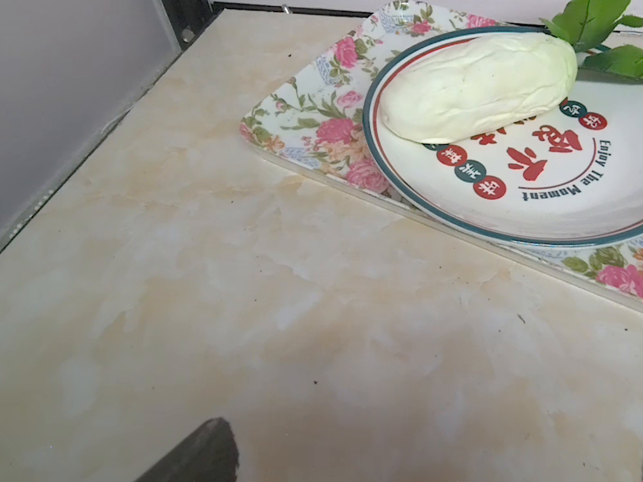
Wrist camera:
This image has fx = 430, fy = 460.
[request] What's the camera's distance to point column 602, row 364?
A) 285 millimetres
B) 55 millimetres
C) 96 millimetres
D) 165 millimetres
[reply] D
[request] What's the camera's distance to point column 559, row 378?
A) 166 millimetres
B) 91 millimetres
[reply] A
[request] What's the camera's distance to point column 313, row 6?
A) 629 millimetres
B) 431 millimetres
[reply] B
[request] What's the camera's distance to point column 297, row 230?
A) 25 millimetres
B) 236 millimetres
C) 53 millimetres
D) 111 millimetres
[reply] B
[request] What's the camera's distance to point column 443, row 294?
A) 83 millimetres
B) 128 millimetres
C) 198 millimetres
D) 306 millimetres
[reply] C
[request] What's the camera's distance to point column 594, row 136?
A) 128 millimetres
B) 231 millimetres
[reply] B
